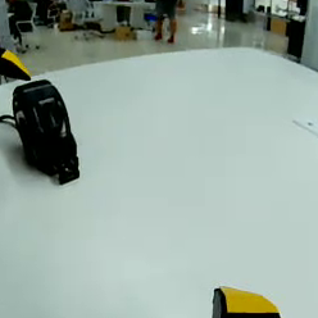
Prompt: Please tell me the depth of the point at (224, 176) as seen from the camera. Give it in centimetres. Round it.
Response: 30

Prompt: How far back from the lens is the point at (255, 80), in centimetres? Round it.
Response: 61

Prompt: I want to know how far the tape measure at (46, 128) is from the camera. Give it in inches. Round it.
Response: 10

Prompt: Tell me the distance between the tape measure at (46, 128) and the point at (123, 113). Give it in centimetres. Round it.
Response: 17

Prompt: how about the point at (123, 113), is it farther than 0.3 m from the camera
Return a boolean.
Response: true

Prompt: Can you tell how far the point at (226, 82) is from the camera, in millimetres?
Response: 572

